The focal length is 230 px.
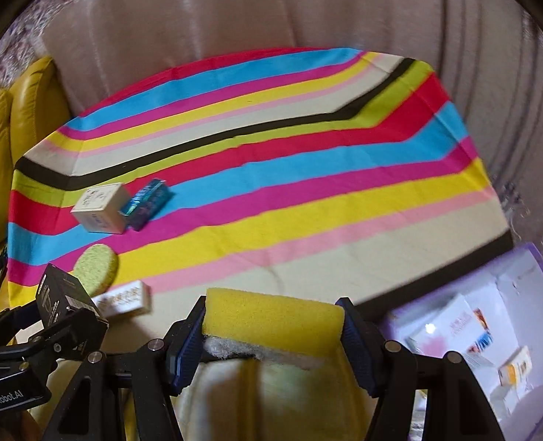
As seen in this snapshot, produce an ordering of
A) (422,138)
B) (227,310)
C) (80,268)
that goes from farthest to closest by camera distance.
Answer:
(422,138) → (80,268) → (227,310)

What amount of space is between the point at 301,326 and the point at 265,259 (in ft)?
0.42

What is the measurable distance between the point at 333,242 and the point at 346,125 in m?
0.29

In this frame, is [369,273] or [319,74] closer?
[369,273]

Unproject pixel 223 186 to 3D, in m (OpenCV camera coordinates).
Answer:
(-0.064, -0.046, 0.297)

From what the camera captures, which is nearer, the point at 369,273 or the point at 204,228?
the point at 369,273

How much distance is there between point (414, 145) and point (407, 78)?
0.14m

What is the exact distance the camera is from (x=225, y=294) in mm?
97

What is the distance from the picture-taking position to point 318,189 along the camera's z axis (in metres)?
0.27

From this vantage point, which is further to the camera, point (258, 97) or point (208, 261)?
point (258, 97)

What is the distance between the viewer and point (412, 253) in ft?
0.65

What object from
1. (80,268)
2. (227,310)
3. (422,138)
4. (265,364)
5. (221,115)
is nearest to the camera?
(227,310)

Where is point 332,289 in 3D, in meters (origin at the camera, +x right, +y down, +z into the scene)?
(0.053, 0.058, 0.185)

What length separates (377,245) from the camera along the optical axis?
21.0cm

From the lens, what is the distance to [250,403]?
0.10m

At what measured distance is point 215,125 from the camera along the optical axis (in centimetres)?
44.4

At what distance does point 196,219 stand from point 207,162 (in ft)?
0.42

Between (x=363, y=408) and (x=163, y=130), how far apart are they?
22.34 inches

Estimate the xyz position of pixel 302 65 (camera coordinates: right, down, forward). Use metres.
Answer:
(0.081, -0.412, 0.493)

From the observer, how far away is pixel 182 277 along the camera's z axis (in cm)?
20.7

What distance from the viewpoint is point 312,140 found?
0.36 metres

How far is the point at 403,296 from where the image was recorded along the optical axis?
0.556 feet

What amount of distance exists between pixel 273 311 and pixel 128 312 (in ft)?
0.56
